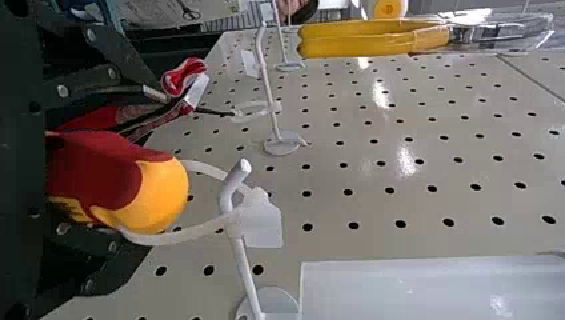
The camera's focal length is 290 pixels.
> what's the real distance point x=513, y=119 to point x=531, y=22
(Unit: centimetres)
Around 10.1 centimetres.
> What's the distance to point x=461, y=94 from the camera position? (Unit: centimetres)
Around 29.4 centimetres.
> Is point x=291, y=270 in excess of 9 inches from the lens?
No.
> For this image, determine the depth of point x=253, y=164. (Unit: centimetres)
Around 23.7 centimetres.
